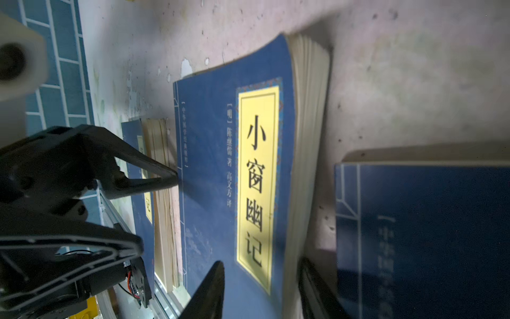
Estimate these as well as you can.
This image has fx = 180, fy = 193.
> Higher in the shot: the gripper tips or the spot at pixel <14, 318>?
The gripper tips
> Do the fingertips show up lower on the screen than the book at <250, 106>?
Yes
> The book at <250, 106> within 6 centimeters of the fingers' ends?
No
